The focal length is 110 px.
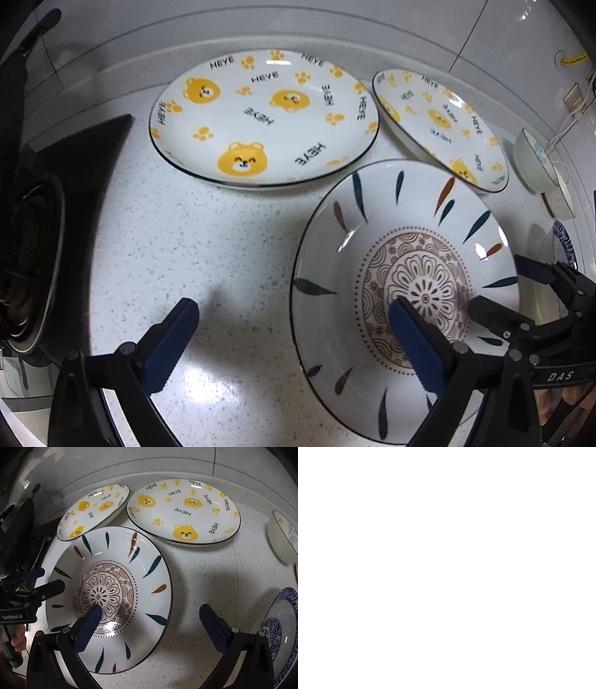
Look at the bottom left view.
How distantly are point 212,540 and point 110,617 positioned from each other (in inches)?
6.86

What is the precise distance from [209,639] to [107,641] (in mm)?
125

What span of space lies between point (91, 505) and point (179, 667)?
1.315ft

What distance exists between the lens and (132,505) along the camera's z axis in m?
0.186

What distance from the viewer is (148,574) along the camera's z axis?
0.137 metres

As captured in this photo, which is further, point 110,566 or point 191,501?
point 191,501

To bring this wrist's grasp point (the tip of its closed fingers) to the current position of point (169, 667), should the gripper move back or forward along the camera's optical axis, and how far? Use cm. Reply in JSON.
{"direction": "back", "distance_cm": 3.1}

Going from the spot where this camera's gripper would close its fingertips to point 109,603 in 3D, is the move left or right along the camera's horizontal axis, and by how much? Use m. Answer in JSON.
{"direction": "left", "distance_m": 0.055}

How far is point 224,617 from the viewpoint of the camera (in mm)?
108

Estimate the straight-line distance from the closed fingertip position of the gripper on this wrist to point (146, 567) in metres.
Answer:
0.044

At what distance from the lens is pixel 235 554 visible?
0.426ft

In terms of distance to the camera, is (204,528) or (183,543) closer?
(183,543)

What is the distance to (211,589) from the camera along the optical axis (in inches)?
4.85

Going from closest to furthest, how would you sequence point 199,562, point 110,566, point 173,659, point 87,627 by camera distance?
1. point 87,627
2. point 173,659
3. point 199,562
4. point 110,566

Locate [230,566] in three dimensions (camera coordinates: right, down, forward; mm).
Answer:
(108, -7, 126)

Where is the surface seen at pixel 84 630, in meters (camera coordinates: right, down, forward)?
(-0.047, 0.043, 0.066)

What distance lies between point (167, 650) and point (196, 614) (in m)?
0.054

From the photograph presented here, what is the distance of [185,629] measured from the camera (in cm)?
11.4

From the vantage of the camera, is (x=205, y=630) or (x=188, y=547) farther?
(x=188, y=547)

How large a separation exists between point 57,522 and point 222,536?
1.626 ft

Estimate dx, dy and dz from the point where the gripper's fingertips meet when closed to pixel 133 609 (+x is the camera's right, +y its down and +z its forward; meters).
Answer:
(-0.021, 0.008, 0.004)

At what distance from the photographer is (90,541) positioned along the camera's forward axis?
0.163m

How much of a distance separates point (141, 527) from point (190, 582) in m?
0.098

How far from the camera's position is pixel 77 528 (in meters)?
0.222

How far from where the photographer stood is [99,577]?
15.9 centimetres

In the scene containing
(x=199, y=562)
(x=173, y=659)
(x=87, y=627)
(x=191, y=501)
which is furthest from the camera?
(x=191, y=501)

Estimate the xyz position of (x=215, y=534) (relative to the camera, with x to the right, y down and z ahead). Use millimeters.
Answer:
(101, -57, 147)
